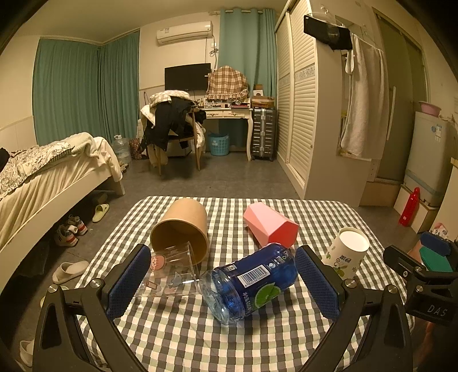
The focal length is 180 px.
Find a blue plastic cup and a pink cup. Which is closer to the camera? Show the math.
Blue plastic cup: at (252, 282), depth ≈ 16.7 cm
Pink cup: at (270, 225), depth ≈ 26.5 cm
Comparison: 16.7 < 26.5
Answer: blue plastic cup
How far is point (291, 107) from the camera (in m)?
1.664
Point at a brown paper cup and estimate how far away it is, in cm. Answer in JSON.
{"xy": [182, 232], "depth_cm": 26.5}
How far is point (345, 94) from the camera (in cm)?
88.8
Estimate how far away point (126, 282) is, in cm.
7.0
